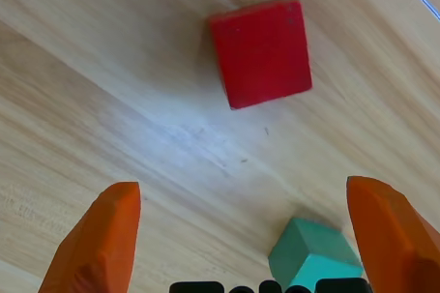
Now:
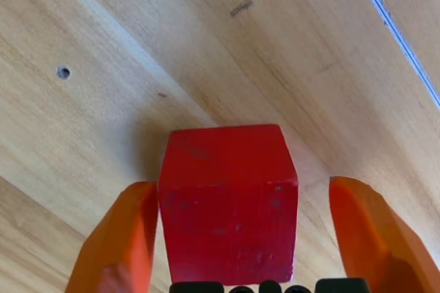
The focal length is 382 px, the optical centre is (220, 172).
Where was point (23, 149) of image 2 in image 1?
[104, 53]
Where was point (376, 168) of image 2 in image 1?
[355, 21]
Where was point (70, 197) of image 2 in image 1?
[139, 88]
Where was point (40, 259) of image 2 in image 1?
[121, 151]
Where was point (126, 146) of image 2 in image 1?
[175, 36]
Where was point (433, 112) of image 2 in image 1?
out of view
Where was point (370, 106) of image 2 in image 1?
out of view
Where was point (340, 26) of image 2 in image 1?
out of view
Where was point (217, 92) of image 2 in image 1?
out of view
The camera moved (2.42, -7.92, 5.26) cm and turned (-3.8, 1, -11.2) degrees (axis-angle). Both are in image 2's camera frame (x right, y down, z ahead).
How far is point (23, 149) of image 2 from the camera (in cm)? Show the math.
Match in image 1: (104, 53)
Lens distortion: small
Corrected for the turn = (104, 53) rotated by (3.8, -1, 11.2) degrees = (122, 2)
Parallax in y = 2 - 149 = -147 px
Pixels from centre = 2 - 172 = -170 px
Depth = (focal length × move down - pixels from centre × move ahead) / parallax = (382 × (-7.92) - (-170) × 5.26) / (-147) = (-3025.44 - (-894.2)) / (-147) = -2131.24 / (-147) = 14.5 cm
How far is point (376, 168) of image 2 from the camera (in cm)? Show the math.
Match in image 1: (355, 21)
Lens distortion: small
Corrected for the turn = (355, 21) rotated by (3.8, -1, 11.2) degrees = (381, 22)
Parallax in y = 22 - 168 = -146 px
Pixels from centre = 22 - 172 = -150 px
Depth = (focal length × move down - pixels from centre × move ahead) / parallax = (382 × (-7.92) - (-150) × 5.26) / (-146) = (-3025.44 - (-789)) / (-146) = -2236.44 / (-146) = 15.3 cm
